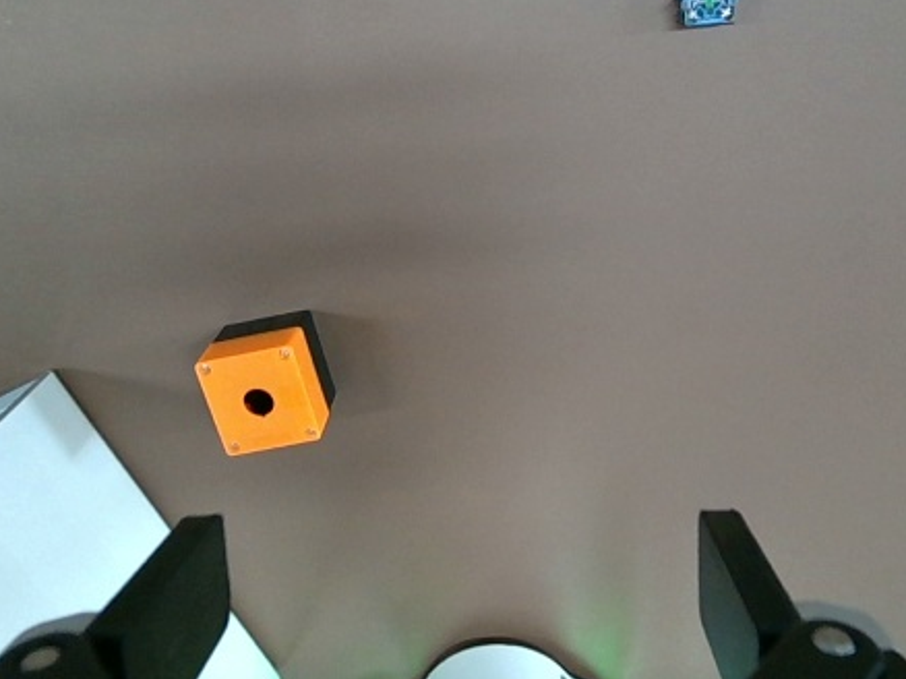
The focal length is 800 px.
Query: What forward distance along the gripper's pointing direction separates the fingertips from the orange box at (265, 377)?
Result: approx. 394mm
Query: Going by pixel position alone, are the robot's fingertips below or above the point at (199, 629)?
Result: above
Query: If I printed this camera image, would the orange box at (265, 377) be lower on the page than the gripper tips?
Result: no
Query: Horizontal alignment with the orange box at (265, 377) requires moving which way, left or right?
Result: left
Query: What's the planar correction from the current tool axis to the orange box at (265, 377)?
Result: left: 162mm, down: 87mm
